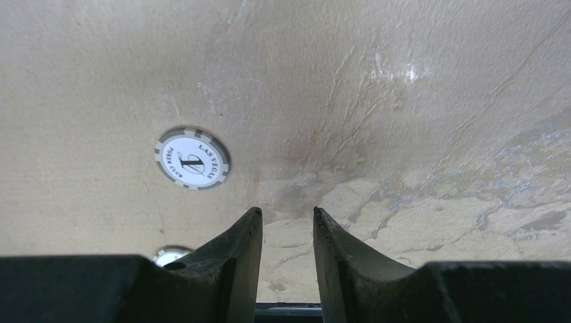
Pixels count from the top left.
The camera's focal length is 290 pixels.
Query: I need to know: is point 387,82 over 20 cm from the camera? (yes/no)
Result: No.
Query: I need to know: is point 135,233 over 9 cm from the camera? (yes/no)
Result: Yes.
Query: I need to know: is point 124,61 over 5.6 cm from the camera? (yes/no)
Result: Yes.
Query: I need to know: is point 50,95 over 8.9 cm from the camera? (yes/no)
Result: Yes.
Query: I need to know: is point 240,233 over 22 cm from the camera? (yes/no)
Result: No.
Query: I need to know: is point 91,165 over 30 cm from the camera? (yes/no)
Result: No.
